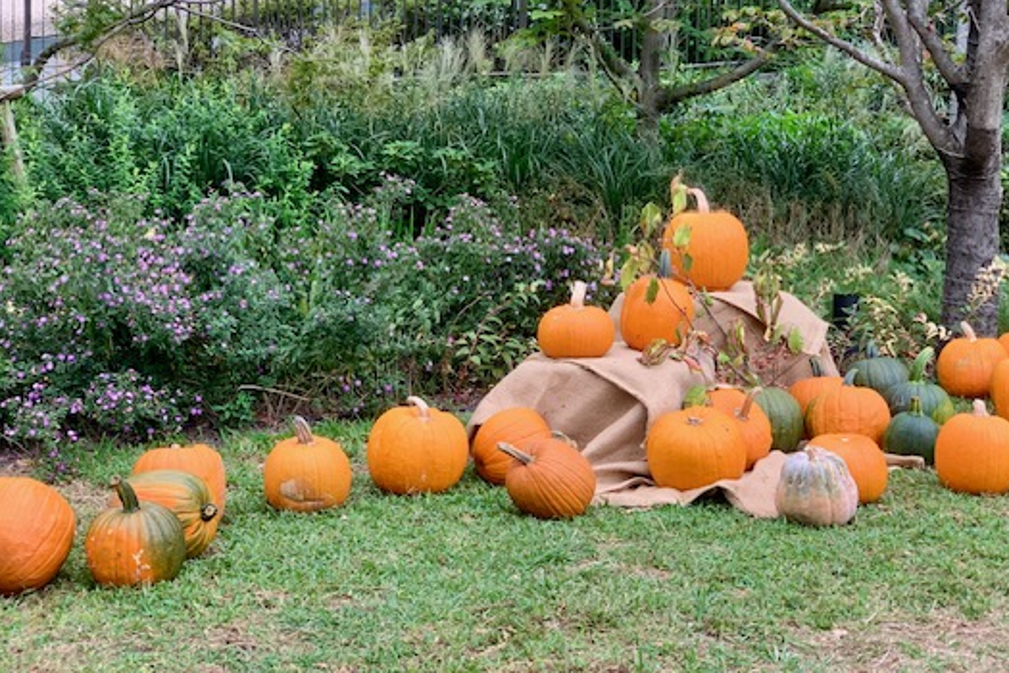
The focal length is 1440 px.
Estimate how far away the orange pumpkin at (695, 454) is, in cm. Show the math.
Edge pixels: (644, 449), (746, 449)
Physical span ≈ 35.3 cm
Span in pixels = 746 − 644 = 102 px
Distance = focal length × physical span / span in pixels = 1440 × 35.3 / 102 = 498.4 cm
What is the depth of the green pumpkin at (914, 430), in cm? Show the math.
Edge pixels: (917, 397), (901, 456)
Physical span ≈ 23.4 cm
Span in pixels = √((917 − 901)² + (456 − 397)²) = 61 px
Distance = focal length × physical span / span in pixels = 1440 × 23.4 / 61 = 552.4 cm
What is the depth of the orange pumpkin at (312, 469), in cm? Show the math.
Edge pixels: (301, 416), (301, 512)
Physical span ≈ 31.7 cm
Span in pixels = 512 − 416 = 96 px
Distance = focal length × physical span / span in pixels = 1440 × 31.7 / 96 = 475.5 cm
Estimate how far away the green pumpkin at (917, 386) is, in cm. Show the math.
Edge pixels: (917, 355), (942, 423)
Physical span ≈ 28.7 cm
Span in pixels = √((942 − 917)² + (423 − 355)²) = 72 px
Distance = focal length × physical span / span in pixels = 1440 × 28.7 / 72 = 574.0 cm
